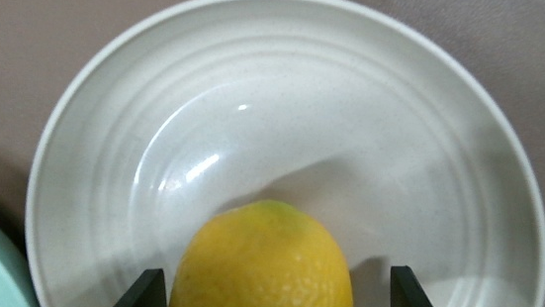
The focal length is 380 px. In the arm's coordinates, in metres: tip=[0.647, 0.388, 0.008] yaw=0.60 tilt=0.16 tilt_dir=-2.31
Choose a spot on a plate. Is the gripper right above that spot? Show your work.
Plate: pixel (305, 99)
Going straight down, the gripper lands at: (281, 267)
Gap right in the image ≈ 0.013 m
Gap up in the image ≈ 0.075 m
Image right, in the arm's axes = (cos(yaw), sin(yaw)) = (cos(0.60), sin(0.60)) = (0.825, 0.565)
Image up, in the arm's axes = (-sin(yaw), cos(yaw)) = (-0.565, 0.825)
Move = gap right * image right + gap up * image up = 0.013 * (0.825, 0.565) + 0.075 * (-0.565, 0.825) = (-0.032, 0.069) m
Target = tip + move = (0.647, 0.388) + (-0.032, 0.069) = (0.615, 0.457) m
Distance to move = sqrt((-0.032)^2 + 0.069^2) = 0.076 m
Lined up (within 0.02 m)? 0.076 >= 0.02, so no
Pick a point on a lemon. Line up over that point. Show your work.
Lemon: pixel (260, 297)
Going straight down, the gripper lands at: (281, 267)
Gap right in the image ≈ 0.005 m (measured parallel to the ground, though from here the point appears left of the landing spot)
Gap up in the image ≈ 0.020 m (measured parallel to the ground, though from here the point appears below the landing spot)
Image right, in the arm's axes = (cos(yaw), sin(yaw)) = (cos(0.60), sin(0.60)) = (0.825, 0.565)
Image up, in the arm's axes = (-sin(yaw), cos(yaw)) = (-0.565, 0.825)
Move = gap right * image right + gap up * image up = 0.005 * (0.825, 0.565) + 0.020 * (-0.565, 0.825) = (-0.007, 0.019) m
Target = tip + move = (0.647, 0.388) + (-0.007, 0.019) = (0.640, 0.407) m
Distance to move = sqrt((-0.007)^2 + 0.019^2) = 0.02025 m
Already lined up (within 0.02 m)? 0.02025 >= 0.02, so no
